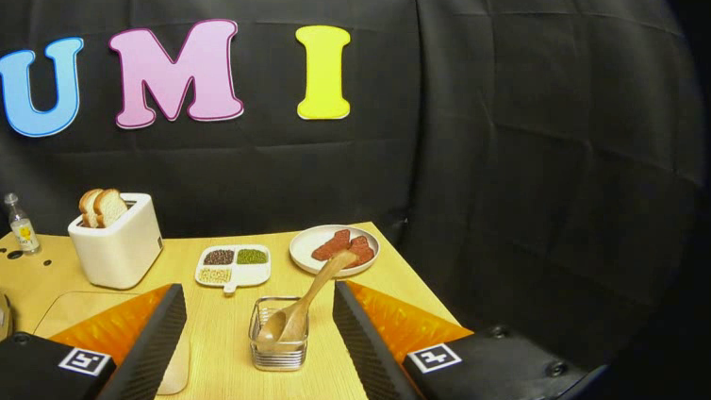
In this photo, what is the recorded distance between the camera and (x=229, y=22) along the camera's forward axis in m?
0.625

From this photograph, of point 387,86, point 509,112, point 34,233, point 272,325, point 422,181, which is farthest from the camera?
point 422,181

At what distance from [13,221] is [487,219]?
137.1cm

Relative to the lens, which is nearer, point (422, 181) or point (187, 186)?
point (187, 186)

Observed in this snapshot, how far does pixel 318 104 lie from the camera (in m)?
0.840

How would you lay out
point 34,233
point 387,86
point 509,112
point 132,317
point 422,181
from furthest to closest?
point 422,181
point 387,86
point 509,112
point 34,233
point 132,317

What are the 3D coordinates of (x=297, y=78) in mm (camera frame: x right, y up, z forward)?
(-151, 387, 781)

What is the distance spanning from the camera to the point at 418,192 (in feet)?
3.631

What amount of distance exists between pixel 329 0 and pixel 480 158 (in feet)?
2.422

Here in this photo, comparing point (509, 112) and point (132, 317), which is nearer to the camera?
point (132, 317)

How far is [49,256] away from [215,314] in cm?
51.8

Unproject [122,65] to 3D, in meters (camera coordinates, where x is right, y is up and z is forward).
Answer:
(-0.584, 0.388, 0.529)

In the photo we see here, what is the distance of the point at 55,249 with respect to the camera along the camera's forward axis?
499 mm

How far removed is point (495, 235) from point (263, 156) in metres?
0.785

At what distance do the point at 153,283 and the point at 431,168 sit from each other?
92.7cm

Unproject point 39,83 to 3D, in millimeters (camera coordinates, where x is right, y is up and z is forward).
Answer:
(-839, 336, 412)

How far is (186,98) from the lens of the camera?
2.141ft

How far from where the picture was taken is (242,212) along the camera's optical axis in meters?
0.840

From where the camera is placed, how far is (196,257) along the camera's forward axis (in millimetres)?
624

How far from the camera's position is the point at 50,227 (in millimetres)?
567

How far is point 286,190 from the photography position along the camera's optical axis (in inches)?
34.67

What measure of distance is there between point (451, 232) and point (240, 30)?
0.980m
